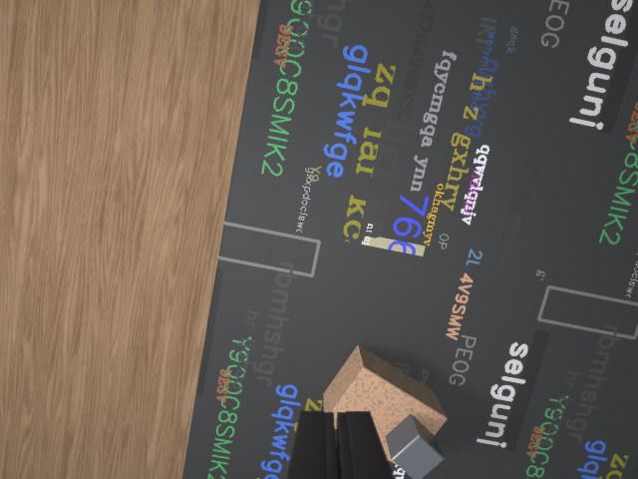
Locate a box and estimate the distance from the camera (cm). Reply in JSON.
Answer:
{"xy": [382, 395], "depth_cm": 31.3}

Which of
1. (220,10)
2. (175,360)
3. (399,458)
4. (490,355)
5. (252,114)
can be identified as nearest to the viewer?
(399,458)

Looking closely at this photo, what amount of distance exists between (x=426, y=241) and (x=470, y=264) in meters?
0.043

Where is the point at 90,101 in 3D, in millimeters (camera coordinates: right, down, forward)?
(-511, -308, 894)

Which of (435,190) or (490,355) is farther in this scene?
(490,355)

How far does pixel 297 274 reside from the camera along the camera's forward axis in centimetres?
34.1

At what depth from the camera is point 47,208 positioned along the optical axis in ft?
3.055

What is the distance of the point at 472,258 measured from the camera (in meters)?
0.340

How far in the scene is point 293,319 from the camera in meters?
0.348

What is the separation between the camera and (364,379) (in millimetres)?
311

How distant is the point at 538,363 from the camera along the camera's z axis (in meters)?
0.356

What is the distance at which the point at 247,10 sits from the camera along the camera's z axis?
0.867m

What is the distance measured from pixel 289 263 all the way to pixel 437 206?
0.133m

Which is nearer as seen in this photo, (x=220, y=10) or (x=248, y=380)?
(x=248, y=380)

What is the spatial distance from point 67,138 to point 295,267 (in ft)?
2.720

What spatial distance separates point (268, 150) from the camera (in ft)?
1.064

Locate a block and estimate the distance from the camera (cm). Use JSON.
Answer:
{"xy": [414, 447], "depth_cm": 29.0}

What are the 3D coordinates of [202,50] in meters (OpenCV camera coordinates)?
(-0.255, -0.415, 0.879)

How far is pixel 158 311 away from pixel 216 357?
27.34 inches
